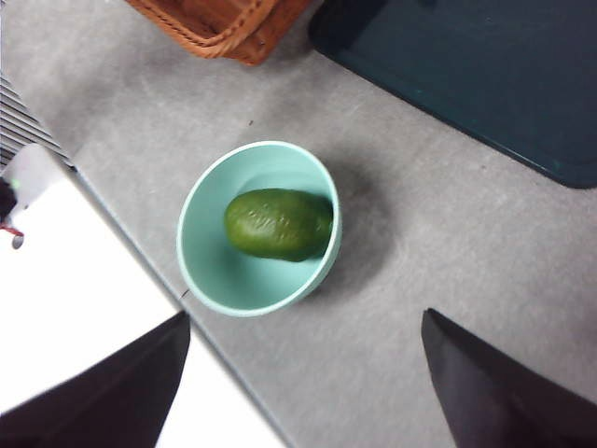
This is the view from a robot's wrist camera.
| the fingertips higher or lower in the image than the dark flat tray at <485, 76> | Lower. |
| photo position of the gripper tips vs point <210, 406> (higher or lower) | Higher. |
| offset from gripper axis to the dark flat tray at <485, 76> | 129 millimeters to the right, 61 millimeters up. |
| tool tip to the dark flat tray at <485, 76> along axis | 218 millimeters. |
